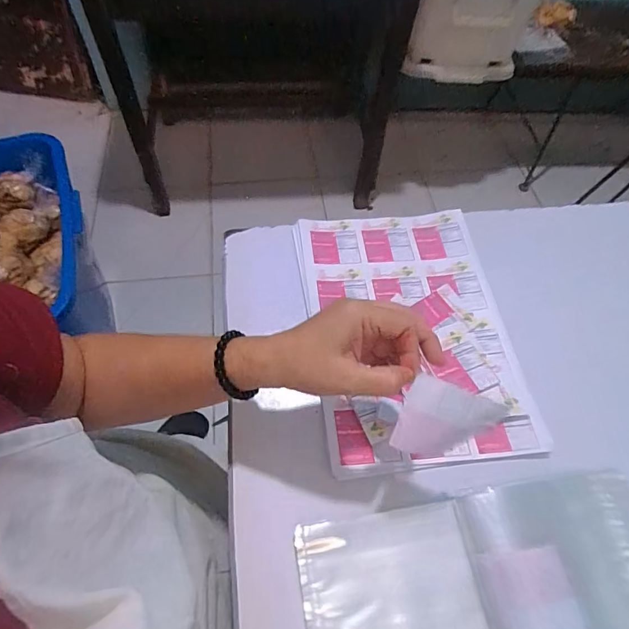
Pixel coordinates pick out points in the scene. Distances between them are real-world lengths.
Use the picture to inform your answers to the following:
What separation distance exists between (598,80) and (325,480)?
178.5 cm

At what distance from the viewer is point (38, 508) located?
0.776 ft

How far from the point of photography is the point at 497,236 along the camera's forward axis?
560 millimetres

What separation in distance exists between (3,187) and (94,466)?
96.7 cm

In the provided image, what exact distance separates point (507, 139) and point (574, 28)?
42.6 centimetres

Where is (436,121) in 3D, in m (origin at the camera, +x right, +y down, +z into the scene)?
(0.494, -0.791, 1.739)

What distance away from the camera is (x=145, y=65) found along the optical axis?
1.214 meters

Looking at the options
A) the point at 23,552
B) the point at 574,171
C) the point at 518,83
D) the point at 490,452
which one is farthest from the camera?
the point at 574,171

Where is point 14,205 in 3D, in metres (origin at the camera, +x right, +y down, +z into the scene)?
(-0.693, -0.254, 0.958)

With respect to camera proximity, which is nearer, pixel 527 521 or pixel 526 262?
pixel 527 521

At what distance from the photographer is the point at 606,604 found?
1.242 ft

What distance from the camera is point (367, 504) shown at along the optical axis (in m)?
0.407

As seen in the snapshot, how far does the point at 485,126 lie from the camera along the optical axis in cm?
171.6

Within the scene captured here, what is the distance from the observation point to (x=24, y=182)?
974 mm

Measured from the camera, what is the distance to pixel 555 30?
4.429 feet

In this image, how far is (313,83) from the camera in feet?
4.396

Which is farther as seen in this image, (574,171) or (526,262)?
(574,171)

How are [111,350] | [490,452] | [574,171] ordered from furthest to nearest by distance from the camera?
1. [574,171]
2. [490,452]
3. [111,350]

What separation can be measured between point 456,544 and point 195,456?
0.281m

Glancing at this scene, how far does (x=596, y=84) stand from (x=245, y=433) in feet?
5.939

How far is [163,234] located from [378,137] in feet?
2.784

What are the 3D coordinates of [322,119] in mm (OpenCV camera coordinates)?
(26, -696, 1496)

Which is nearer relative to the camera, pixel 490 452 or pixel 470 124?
pixel 490 452
